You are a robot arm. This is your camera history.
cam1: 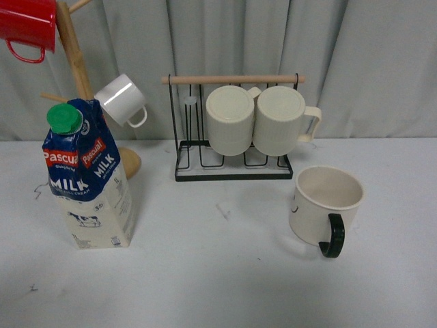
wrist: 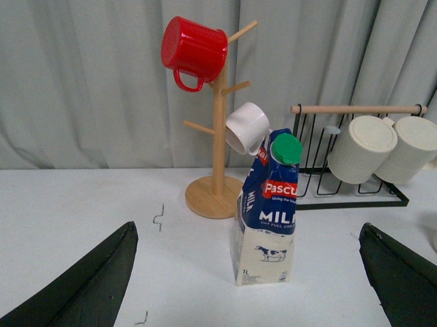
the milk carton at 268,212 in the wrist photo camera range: 29 centimeters.
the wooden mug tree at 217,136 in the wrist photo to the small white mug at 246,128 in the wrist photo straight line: 5 centimeters.
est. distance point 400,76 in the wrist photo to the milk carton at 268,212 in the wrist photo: 43 centimeters.
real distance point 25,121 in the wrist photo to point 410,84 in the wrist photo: 75 centimeters.
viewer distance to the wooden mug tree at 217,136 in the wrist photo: 45 centimeters.
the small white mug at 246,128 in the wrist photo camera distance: 45 centimeters.
